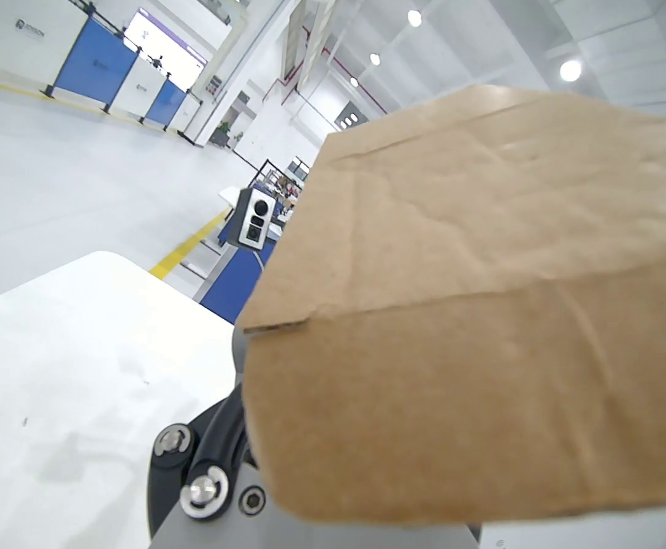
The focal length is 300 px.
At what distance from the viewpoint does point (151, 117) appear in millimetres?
5449

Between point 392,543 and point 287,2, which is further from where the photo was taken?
point 287,2

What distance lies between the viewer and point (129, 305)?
527 mm

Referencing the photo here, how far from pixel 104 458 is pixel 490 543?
1.677ft

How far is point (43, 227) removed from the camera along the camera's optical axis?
157.4cm

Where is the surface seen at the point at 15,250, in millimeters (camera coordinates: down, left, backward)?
(-134, 1593, -1300)

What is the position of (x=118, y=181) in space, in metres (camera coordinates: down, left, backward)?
(-0.942, 2.137, -2.789)

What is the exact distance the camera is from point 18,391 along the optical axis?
0.922 ft

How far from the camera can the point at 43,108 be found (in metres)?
2.959

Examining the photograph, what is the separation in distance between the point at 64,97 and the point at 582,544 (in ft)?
19.107

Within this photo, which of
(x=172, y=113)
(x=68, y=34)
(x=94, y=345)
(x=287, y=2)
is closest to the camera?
(x=94, y=345)

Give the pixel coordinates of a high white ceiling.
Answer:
(482,21)

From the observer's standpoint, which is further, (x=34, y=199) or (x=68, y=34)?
(x=68, y=34)

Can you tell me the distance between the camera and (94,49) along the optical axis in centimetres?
350.6

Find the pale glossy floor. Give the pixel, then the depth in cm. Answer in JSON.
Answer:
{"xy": [22, 149], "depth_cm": 204.5}

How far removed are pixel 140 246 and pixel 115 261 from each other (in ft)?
6.137

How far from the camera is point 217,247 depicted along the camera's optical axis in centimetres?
317.7

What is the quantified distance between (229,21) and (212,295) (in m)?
7.261

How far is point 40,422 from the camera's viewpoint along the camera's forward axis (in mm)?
275
